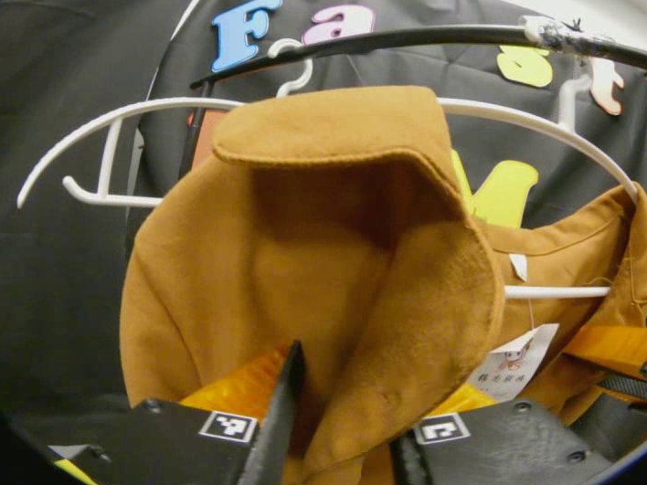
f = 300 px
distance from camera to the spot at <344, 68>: 24.9in
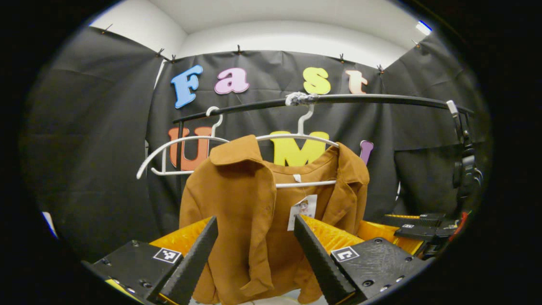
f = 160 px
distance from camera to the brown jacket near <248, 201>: 8.7in
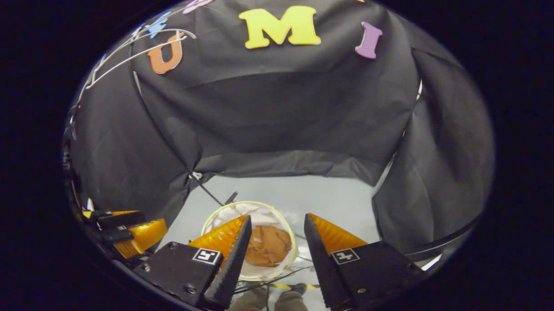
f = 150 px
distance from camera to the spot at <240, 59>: 19.6in
